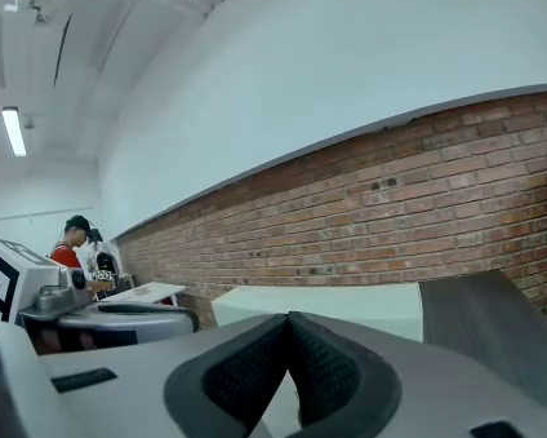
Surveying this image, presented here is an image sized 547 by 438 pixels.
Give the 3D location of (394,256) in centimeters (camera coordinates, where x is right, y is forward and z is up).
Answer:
(52.2, 74.8, -16.6)

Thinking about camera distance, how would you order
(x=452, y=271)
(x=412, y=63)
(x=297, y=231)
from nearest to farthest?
(x=412, y=63)
(x=452, y=271)
(x=297, y=231)

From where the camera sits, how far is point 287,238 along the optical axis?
1.055 metres

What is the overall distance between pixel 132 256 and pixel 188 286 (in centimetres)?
174.0

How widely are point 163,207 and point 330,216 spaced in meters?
1.381

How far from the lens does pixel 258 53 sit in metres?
0.847

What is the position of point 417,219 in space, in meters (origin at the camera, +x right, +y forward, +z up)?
(0.588, 0.677, -0.002)

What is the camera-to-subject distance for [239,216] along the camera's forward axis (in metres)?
1.237

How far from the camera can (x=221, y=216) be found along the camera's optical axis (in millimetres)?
1339

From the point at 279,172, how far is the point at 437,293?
915 mm

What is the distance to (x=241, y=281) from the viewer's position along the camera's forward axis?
1.305 meters

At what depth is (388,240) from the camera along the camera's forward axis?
755 mm

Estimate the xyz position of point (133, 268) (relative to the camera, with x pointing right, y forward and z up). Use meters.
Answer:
(-2.275, 2.793, -0.793)

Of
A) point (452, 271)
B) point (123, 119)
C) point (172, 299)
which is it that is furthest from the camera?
point (123, 119)

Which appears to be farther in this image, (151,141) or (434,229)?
(151,141)

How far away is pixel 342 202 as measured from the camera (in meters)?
0.855

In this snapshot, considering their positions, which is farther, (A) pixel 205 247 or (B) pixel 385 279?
(A) pixel 205 247

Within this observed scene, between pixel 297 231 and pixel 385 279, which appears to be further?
pixel 297 231

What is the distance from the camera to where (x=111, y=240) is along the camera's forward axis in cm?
316.7

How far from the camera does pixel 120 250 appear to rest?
317.2 cm

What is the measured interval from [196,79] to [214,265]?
4.451 feet

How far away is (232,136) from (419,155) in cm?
91.2

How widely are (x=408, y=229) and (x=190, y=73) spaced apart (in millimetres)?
1701
